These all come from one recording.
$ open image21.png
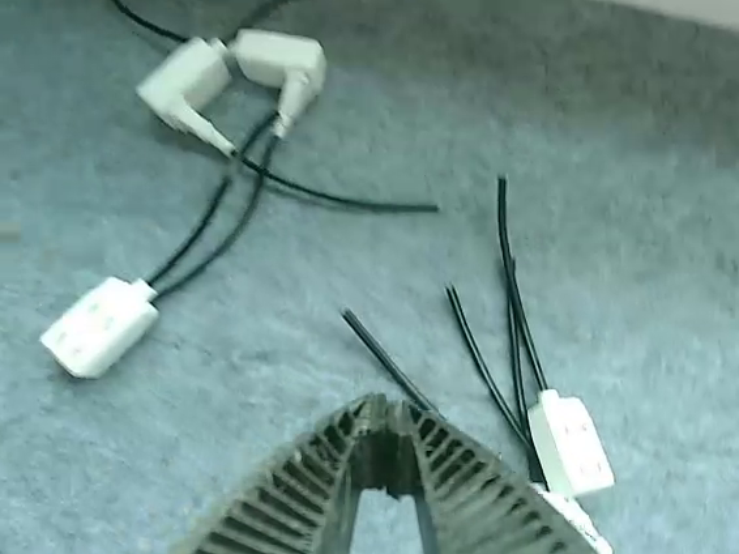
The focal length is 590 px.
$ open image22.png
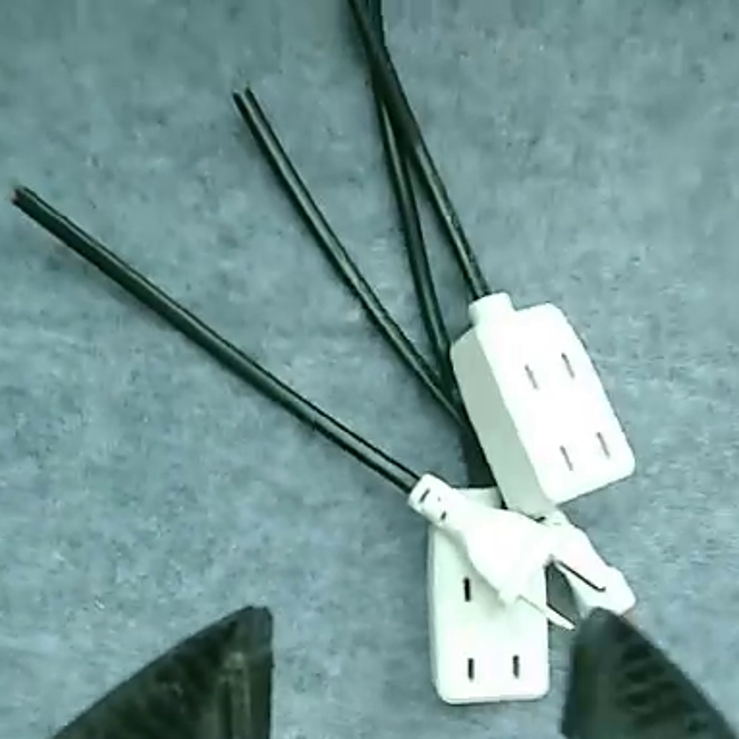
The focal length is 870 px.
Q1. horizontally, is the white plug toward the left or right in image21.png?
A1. left

